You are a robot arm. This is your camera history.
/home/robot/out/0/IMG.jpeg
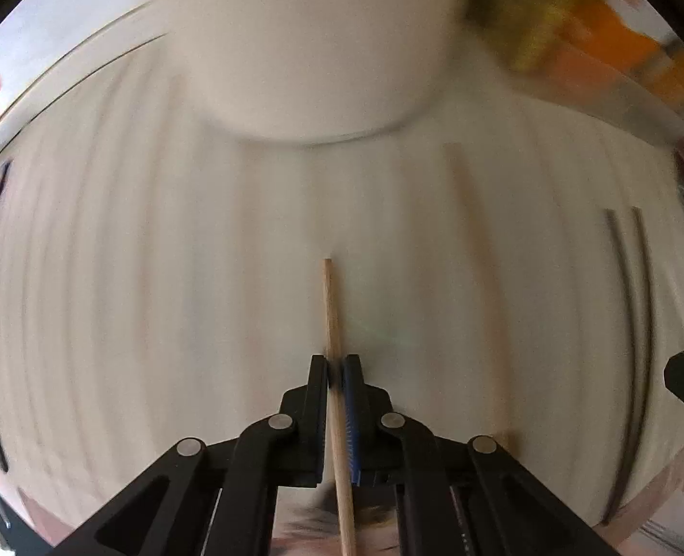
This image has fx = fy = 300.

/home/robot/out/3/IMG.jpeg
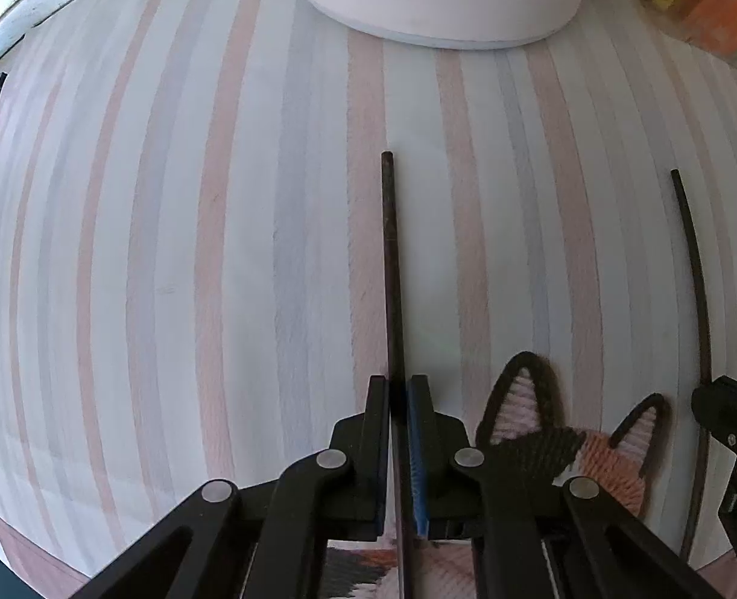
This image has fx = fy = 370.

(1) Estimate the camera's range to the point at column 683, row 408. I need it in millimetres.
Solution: approx. 124mm
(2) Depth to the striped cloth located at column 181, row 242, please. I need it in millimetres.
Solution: approx. 148mm
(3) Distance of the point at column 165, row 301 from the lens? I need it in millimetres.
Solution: approx. 147mm
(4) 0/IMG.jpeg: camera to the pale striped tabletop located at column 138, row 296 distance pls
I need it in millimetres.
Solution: approx. 146mm
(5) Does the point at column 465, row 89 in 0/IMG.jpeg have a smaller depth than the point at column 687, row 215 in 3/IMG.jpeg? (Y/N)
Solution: N
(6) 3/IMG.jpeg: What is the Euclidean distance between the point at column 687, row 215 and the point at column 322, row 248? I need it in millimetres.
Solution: approx. 173mm
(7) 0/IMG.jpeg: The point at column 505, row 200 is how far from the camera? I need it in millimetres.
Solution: approx. 147mm
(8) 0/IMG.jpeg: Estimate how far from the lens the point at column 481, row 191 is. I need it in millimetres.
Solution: approx. 148mm
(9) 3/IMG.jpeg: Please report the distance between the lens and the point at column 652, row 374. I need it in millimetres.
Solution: approx. 128mm
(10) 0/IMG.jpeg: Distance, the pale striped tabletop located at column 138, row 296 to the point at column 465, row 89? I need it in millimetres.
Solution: approx. 245mm
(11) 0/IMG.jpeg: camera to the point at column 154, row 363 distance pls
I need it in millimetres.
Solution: approx. 139mm
